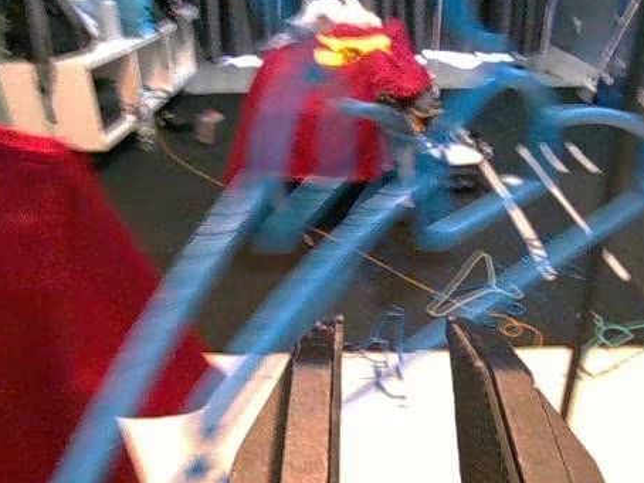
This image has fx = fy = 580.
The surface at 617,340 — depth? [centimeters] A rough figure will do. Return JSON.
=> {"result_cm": 117}
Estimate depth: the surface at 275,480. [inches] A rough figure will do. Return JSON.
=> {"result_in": 3}
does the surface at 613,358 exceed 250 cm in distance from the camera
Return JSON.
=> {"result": false}
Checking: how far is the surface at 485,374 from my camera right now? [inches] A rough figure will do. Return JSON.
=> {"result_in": 3}
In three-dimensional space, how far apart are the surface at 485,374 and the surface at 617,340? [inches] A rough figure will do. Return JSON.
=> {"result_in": 49}
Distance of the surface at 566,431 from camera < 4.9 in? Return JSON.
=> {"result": true}
